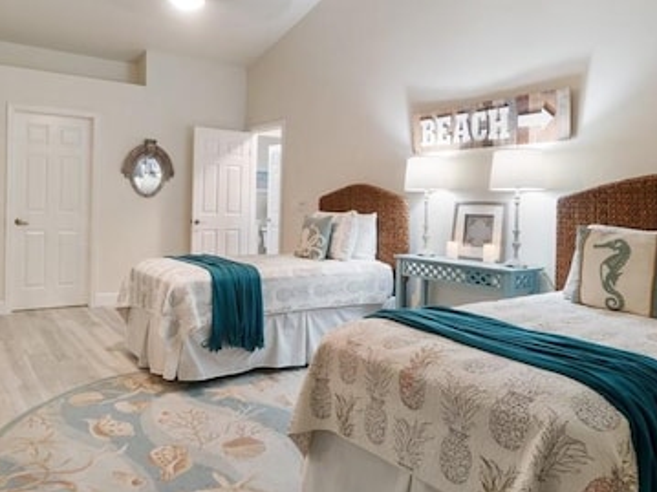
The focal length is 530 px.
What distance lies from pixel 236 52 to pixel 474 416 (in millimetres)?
5271

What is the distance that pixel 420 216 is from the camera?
14.4 ft

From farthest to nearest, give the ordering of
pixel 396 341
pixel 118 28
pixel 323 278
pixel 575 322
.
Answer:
pixel 118 28, pixel 323 278, pixel 575 322, pixel 396 341

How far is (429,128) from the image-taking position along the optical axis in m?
4.19

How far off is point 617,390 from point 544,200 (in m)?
2.32

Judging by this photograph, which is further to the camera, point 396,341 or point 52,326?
point 52,326

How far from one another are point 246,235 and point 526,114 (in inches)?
144

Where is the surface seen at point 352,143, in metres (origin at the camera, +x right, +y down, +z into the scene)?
(0.20, -0.95, 4.88)

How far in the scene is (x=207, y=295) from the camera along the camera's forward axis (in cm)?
338

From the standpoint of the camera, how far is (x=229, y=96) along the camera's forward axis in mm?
6189

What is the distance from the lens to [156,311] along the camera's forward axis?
11.3 feet

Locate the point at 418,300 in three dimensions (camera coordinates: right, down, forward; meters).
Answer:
(0.67, 0.41, 4.23)

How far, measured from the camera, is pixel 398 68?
4434 mm

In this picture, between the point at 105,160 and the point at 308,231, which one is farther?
the point at 105,160

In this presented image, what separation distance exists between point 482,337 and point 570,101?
2123mm

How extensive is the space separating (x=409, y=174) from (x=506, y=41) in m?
1.15

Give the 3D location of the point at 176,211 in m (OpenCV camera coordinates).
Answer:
(-1.77, -0.41, 5.95)

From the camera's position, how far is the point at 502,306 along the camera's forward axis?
8.28ft

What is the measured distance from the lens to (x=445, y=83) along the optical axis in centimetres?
411

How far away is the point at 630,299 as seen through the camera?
2.58 m

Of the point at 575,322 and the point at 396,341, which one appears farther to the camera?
the point at 575,322

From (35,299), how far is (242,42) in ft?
11.4

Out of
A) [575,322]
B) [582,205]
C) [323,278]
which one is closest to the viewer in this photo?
[575,322]
